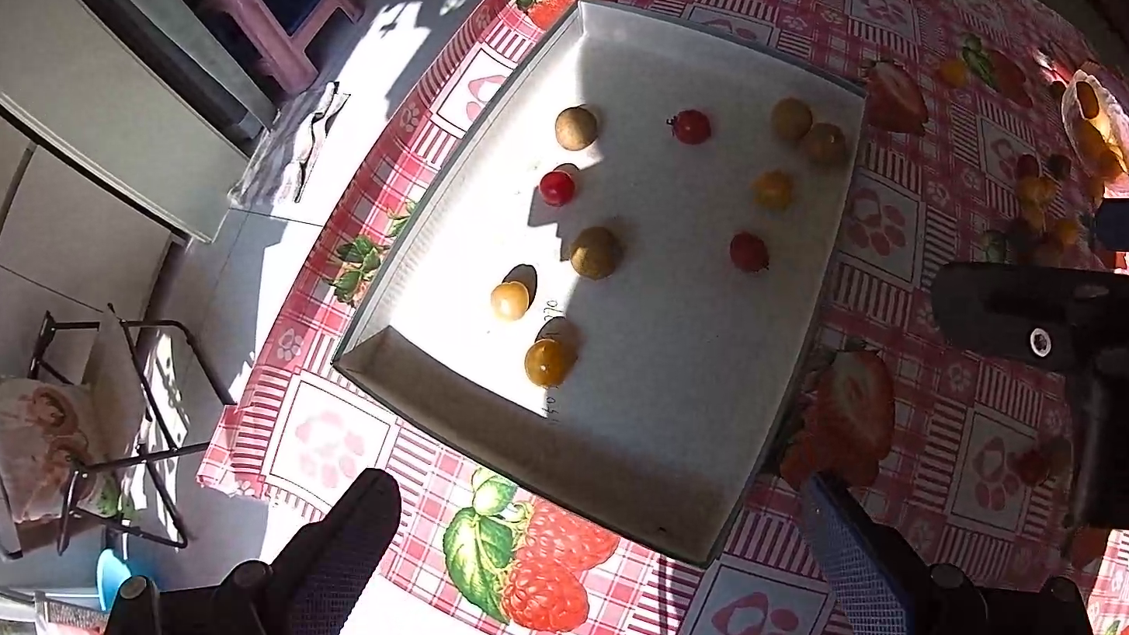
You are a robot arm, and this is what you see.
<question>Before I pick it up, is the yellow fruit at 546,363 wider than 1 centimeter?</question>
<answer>Yes.</answer>
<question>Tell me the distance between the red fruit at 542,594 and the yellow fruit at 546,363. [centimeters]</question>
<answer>12.0 centimeters.</answer>
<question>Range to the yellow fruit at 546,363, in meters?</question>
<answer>0.229 meters.</answer>
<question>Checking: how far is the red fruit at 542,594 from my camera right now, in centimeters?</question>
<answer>21.9 centimeters.</answer>
